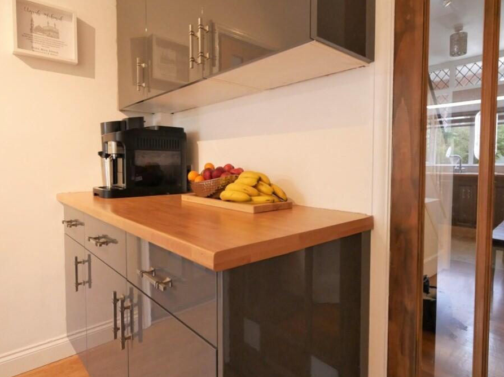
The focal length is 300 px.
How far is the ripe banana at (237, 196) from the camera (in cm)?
113.5
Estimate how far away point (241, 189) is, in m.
1.105
